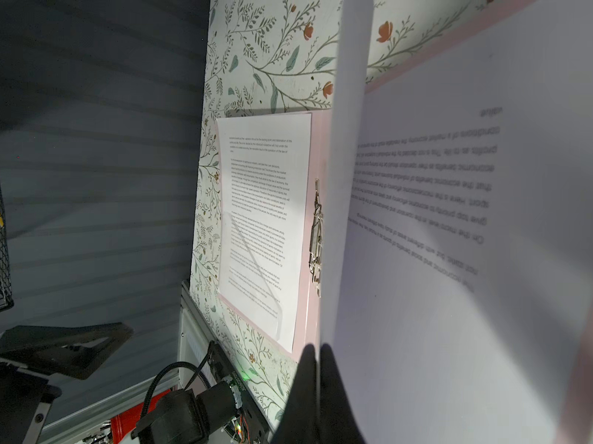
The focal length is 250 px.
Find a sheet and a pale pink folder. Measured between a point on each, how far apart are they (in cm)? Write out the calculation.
Sheet: pixel (265, 142), depth ≈ 34.3 cm
Pale pink folder: pixel (307, 302), depth ≈ 31.5 cm
Offset in the image plane ≈ 20.5 cm
Depth offset = 34.3 − 31.5 = 2.8 cm
Distance = √(offset in the image plane² + depth offset²) = √(20.5² + 2.8²) = 20.7 cm
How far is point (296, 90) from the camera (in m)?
0.307
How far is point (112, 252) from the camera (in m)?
0.527
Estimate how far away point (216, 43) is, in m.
0.439
